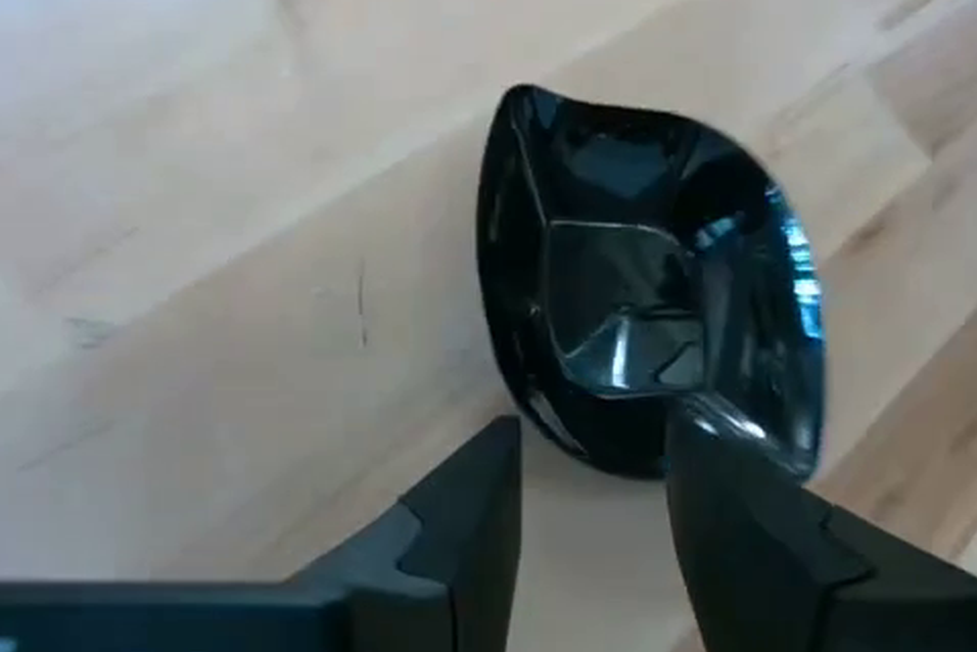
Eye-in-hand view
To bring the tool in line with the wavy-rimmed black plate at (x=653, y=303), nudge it right.
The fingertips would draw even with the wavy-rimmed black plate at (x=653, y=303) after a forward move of 52 mm.
